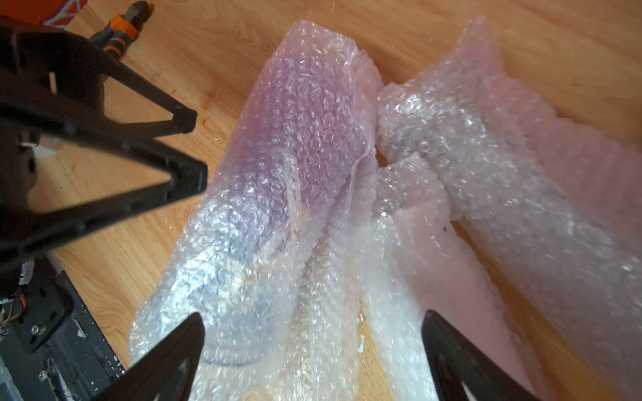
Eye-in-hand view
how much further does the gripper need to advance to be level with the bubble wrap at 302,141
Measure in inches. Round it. 4
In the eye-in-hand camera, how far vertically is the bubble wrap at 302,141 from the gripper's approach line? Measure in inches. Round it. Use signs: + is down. -2
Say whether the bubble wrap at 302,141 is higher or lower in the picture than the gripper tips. higher
